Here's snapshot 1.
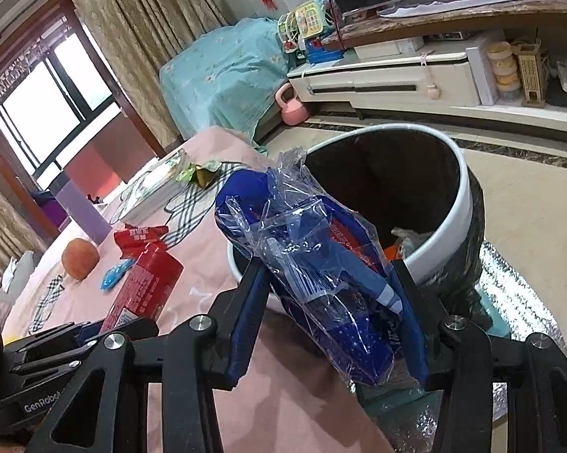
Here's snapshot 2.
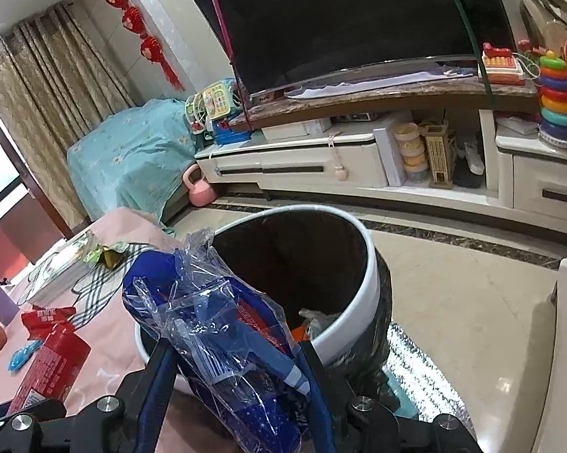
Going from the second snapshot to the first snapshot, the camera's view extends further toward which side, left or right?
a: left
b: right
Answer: a
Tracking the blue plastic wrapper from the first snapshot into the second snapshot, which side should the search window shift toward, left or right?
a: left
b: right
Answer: a
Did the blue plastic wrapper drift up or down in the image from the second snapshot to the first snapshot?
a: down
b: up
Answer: b
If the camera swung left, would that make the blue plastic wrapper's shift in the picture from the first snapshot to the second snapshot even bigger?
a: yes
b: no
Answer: b
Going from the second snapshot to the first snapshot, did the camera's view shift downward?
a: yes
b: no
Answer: a
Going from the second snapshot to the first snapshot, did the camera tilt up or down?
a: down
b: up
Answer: a
